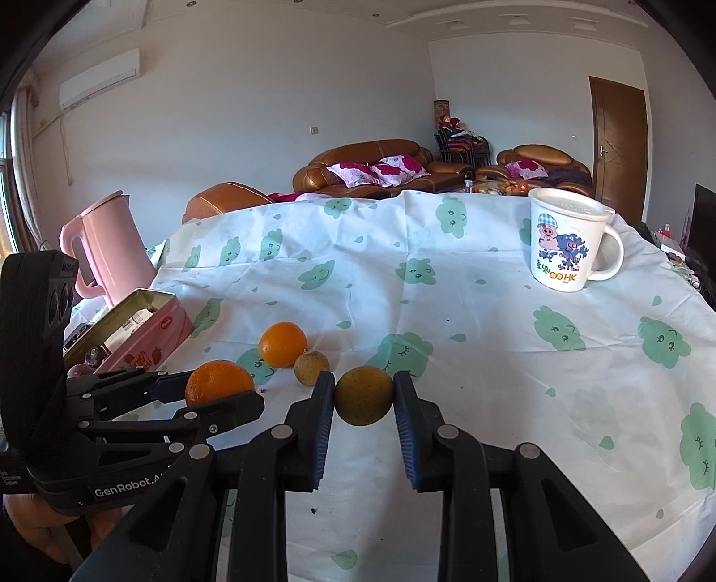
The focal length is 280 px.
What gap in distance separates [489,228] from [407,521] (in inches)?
13.78

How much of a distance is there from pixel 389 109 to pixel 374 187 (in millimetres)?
1847

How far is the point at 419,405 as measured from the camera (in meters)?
0.09

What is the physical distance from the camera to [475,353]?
0.20 metres

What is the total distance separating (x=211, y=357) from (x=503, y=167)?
12.159 feet

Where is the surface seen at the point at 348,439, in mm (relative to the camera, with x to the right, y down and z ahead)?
(-8, 81, 156)

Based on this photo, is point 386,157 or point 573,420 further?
point 386,157

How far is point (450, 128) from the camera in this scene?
3.40 metres

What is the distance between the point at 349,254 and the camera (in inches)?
14.50

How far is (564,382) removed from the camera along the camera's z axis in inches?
6.20

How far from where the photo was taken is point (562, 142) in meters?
2.54

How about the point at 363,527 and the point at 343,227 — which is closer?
the point at 363,527

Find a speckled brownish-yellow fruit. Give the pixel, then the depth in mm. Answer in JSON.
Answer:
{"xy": [364, 395], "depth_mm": 109}

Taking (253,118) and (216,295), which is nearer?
(216,295)

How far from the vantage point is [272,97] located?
2068 millimetres

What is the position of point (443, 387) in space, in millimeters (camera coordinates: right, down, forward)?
(56, 54, 178)

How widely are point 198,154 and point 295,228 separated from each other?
2334 mm

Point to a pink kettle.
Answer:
(105,251)

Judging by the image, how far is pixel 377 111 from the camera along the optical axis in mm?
2959
